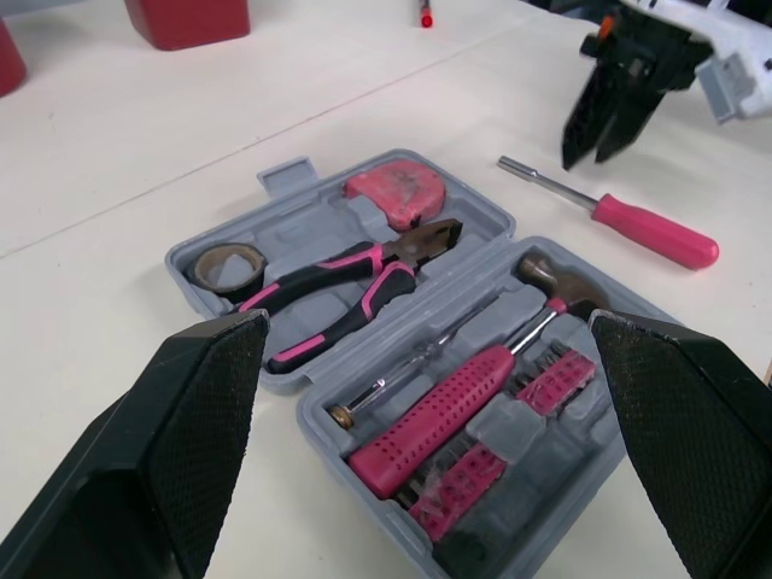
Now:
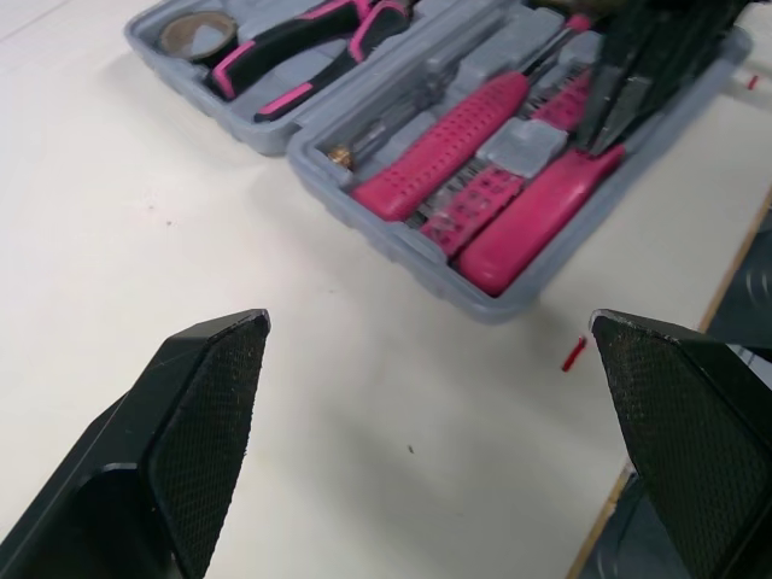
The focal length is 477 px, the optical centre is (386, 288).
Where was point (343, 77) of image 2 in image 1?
[353, 335]
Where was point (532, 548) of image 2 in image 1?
out of view
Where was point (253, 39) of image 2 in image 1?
[278, 281]
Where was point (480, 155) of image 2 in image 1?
[469, 430]
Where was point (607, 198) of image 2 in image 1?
[581, 493]
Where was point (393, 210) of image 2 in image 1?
[386, 485]
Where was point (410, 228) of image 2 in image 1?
[401, 508]
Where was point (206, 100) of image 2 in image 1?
hidden
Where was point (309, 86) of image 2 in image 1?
[322, 338]
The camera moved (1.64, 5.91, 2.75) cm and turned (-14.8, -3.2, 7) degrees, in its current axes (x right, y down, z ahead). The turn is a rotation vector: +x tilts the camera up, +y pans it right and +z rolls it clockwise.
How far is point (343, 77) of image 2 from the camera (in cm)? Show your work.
Match in image 1: (353, 335)
Lens distortion: small
Corrected for the turn = (353, 335) rotated by (14.8, 3.2, -7) degrees = (378, 213)
Shift in y = 213 − 77 = 136 px
Pixels from centre = 213 − 288 = -75 px
Depth = (focal length × move down − pixels from centre × move ahead) / shift = (477 × 5.91 − (-75) × 2.75) / 136 = (2819.07 − (-206.25)) / 136 = 3025.32 / 136 = 22.2 cm
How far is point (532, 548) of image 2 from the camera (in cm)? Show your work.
Match in image 1: out of view, so can't triangulate
Estimated depth ≈ 14.8 cm
